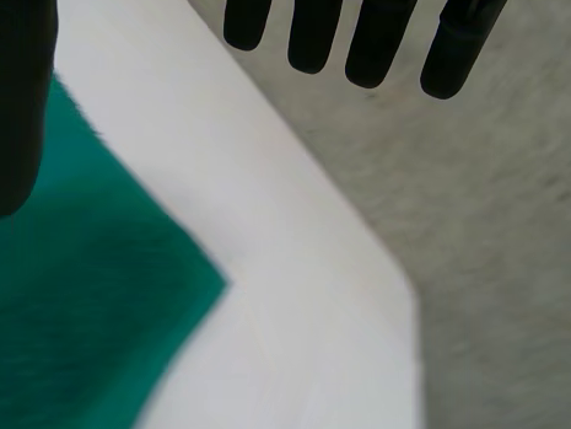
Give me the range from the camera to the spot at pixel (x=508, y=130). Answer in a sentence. That's 22.9 inches.
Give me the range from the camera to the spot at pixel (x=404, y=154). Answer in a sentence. That's 24.4 inches.
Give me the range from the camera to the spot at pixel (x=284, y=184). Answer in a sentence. That's 19.6 inches.
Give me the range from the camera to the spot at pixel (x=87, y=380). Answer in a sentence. That's 7.7 inches.
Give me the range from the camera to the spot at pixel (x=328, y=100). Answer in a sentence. That's 24.4 inches.
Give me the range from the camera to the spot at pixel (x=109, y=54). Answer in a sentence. That's 14.2 inches.
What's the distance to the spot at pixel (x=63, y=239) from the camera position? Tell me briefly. 8.8 inches.
